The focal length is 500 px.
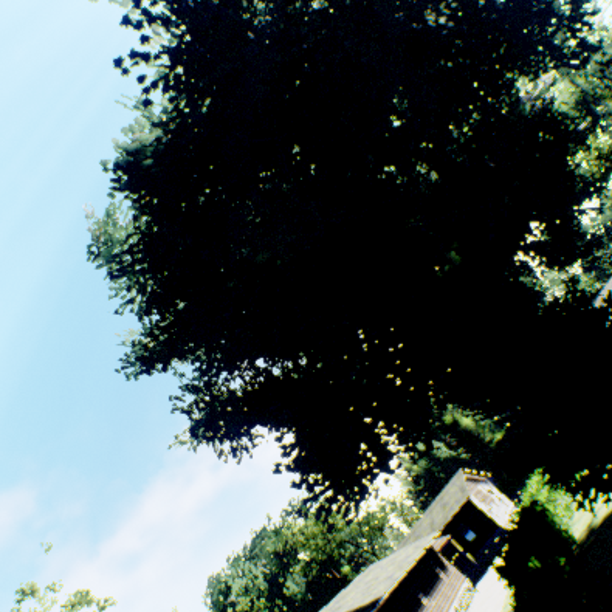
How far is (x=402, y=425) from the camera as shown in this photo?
1003 inches

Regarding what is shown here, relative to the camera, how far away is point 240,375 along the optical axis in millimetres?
24866

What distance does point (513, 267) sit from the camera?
94.0 feet

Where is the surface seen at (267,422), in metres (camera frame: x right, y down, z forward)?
(-2.22, 6.37, 26.70)

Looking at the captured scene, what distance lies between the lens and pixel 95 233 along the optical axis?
91.2 ft

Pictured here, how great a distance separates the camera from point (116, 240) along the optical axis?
78.1 feet

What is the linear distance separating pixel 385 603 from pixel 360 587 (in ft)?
15.3

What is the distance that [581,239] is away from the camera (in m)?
26.7

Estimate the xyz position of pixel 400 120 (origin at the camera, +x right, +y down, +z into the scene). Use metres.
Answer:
(3.69, -7.45, 20.74)

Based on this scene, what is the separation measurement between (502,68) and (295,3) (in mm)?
9663

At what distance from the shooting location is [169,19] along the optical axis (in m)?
13.7

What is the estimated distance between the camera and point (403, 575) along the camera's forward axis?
32.6 meters

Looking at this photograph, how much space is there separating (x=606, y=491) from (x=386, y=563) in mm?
23041

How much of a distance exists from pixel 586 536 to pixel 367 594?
13322 mm

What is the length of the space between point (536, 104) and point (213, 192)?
64.4 feet

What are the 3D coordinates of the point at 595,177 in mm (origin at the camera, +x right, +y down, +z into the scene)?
(30287, -13471, 56094)

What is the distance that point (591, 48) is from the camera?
2052cm
